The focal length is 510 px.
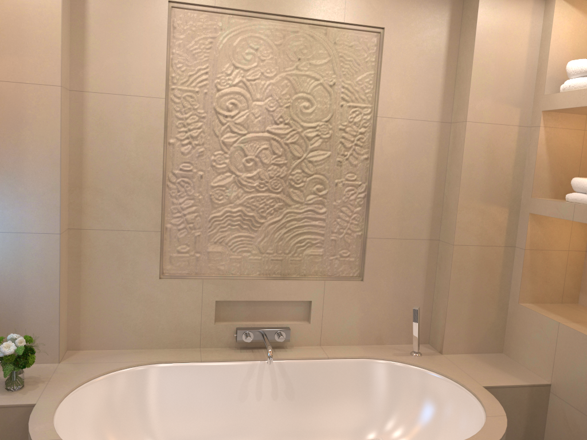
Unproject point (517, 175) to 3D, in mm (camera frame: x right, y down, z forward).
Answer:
(1185, -235, 2690)

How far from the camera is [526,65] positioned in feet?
8.58

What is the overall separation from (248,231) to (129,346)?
82 cm

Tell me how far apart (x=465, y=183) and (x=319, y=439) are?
1.49 metres

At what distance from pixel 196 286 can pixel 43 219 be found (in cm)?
77

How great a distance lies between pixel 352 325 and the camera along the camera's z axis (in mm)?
2771

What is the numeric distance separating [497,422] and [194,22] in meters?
2.21

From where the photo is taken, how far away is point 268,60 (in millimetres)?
2513

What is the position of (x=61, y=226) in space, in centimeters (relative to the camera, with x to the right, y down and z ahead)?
(-103, 3, 225)

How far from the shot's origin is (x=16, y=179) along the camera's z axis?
2.18 m

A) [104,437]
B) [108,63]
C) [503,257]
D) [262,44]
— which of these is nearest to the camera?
[104,437]

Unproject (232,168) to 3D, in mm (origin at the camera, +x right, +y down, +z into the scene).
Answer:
(-306, -260, 2549)

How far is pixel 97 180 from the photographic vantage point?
2.39 meters

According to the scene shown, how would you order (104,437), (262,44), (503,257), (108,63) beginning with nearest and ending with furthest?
(104,437) → (108,63) → (262,44) → (503,257)

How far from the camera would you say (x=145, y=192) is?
8.03 feet

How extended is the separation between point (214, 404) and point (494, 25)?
2.32m

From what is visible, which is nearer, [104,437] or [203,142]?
[104,437]

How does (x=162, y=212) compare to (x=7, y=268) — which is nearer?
(x=7, y=268)

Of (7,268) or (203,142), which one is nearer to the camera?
(7,268)

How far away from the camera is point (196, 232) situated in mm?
2552

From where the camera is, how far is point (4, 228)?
7.21 feet

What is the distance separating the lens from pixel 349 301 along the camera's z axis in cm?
275

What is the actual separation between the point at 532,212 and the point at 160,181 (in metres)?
1.89
